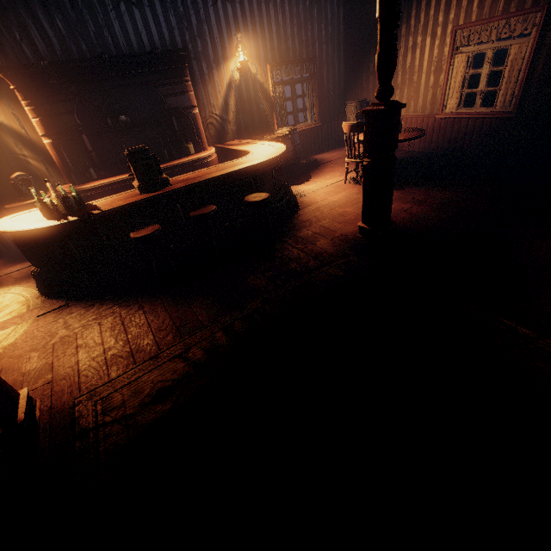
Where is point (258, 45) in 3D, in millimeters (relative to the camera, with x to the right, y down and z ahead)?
(-406, -5567, 6660)

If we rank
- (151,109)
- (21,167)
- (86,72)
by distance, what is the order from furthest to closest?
(151,109), (21,167), (86,72)

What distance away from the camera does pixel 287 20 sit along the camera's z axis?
22.3 ft

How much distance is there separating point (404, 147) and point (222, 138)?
196 inches

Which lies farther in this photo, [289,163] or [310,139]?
[310,139]

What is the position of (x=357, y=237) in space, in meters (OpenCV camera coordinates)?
(1.23, -0.57, 4.12)

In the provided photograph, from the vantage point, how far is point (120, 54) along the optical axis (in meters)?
4.98

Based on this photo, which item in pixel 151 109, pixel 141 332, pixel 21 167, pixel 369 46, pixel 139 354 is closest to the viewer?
pixel 139 354

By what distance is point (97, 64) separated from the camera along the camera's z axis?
16.0ft

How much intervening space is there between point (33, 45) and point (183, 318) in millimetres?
5611

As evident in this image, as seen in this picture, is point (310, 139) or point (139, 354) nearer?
point (139, 354)

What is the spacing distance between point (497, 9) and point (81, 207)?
805 centimetres

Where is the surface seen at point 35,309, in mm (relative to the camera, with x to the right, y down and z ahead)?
(-3264, 463, 3750)

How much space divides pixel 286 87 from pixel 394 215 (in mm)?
56062

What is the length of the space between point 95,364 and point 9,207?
3982mm

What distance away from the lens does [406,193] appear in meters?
5.20

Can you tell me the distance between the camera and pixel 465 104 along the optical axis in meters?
18.3

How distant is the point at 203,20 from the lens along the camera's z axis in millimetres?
5867

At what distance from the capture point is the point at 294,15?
6828 mm

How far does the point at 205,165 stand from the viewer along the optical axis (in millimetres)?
6305

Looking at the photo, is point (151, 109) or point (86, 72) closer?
point (86, 72)

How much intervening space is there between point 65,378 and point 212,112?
252 inches

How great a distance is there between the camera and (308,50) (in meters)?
7.39
